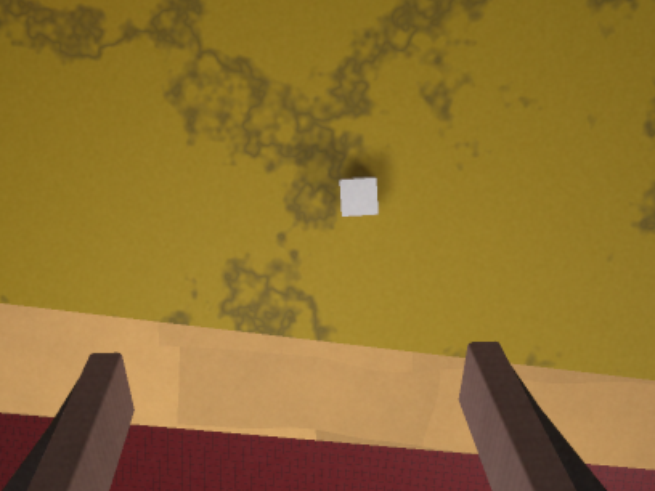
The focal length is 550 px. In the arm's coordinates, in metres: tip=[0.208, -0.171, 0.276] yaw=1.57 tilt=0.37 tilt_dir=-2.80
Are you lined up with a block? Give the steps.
Block: at (358, 196)
Spot straight below the gripper: (342, 220)
Gap right in the image: about 0.011 m
Gap up in the image: about 0.018 m
Image right, in the arm's axes = (cos(yaw), sin(yaw)) = (cos(1.57), sin(1.57)) = (0.001, 1.000)
Image up, in the arm's axes = (-sin(yaw), cos(yaw)) = (-1.000, 0.001)
Move = gap right * image right + gap up * image up = 0.011 * (0.001, 1.000) + 0.018 * (-1.000, 0.001) = (-0.018, 0.011) m
New position = tip + move = (0.208, -0.171) + (-0.018, 0.011) = (0.190, -0.160) m
Length of the move = sqrt((-0.018)^2 + 0.011^2) = 0.021 m
Lined up (within 0.02 m)? 0.021 >= 0.02, so no
